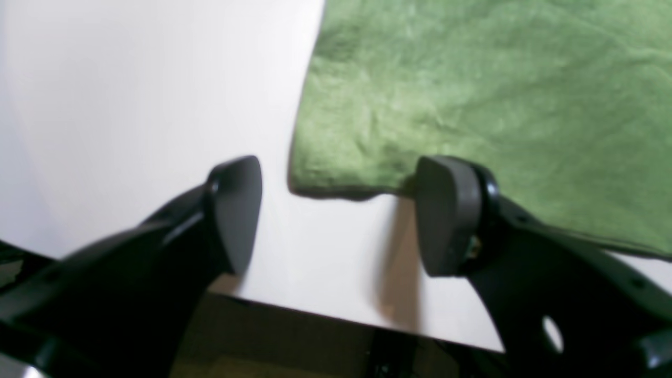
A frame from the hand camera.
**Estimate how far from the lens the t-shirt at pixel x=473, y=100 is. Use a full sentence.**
The z-distance from the camera to the t-shirt at pixel x=473, y=100 is 13.1 cm.

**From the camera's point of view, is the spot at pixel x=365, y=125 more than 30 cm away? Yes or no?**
No.

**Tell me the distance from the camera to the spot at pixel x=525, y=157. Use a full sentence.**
The estimated depth of the spot at pixel x=525, y=157 from the camera is 13.6 cm.

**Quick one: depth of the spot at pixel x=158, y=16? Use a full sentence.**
Along the camera's viewing axis, the spot at pixel x=158, y=16 is 11.4 cm out.

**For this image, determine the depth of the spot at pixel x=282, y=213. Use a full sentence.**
The camera depth at the spot at pixel x=282, y=213 is 12.1 cm.

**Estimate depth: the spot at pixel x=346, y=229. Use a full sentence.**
The distance between the camera and the spot at pixel x=346, y=229 comes out to 12.4 cm.

